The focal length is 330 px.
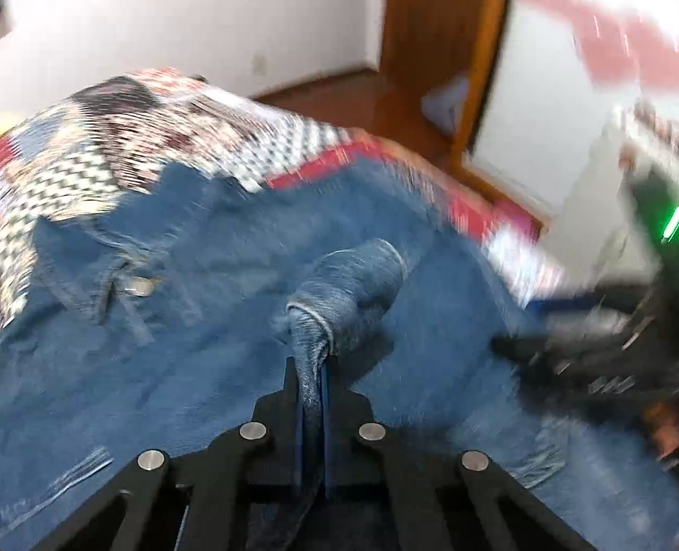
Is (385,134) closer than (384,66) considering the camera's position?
Yes

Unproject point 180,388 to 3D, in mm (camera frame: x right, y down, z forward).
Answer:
(-93, 67, 171)

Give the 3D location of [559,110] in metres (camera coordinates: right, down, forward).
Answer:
(0.700, -0.520, 0.771)

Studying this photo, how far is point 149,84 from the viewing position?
1.581 ft

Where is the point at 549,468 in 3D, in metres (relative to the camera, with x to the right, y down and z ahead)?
(0.113, 0.099, 0.125)

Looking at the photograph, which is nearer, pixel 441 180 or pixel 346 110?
pixel 441 180

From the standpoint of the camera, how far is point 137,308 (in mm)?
199

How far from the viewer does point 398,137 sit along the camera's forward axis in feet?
4.57

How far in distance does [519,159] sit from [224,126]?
100.8cm

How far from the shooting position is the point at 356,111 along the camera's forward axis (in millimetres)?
1527

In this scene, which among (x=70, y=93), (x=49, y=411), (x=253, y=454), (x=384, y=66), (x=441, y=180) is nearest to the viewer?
(x=253, y=454)

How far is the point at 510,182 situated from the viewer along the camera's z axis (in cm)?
108.7

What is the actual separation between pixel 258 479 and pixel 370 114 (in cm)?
169.8

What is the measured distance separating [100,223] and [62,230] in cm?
3.5

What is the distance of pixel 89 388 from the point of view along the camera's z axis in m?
0.16

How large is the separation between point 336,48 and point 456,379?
2015 mm

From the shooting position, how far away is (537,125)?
868 mm

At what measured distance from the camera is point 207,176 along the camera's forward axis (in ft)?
0.86

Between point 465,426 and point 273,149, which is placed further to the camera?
point 273,149

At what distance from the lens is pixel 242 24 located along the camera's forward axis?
113.0cm

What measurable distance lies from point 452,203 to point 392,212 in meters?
0.10

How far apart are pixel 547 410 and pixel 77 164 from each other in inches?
20.50

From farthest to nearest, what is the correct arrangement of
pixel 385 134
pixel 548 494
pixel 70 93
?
pixel 385 134, pixel 70 93, pixel 548 494
